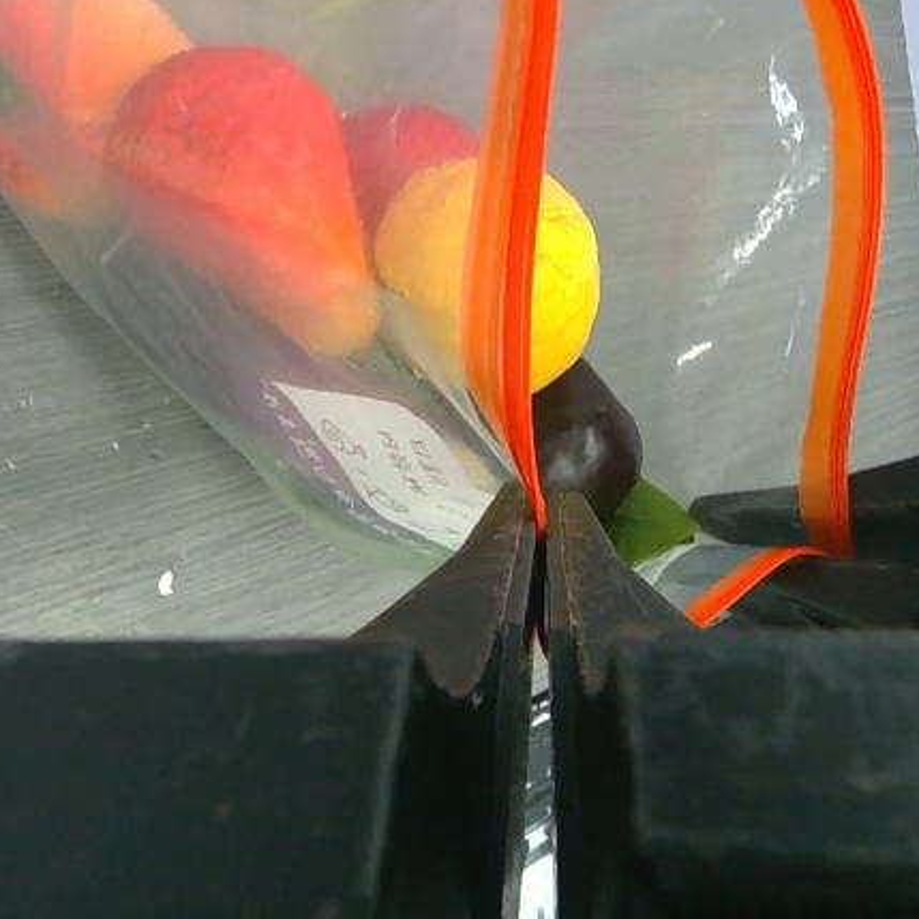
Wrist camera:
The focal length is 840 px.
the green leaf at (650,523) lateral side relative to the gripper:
right
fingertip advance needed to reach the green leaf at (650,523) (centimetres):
4.4
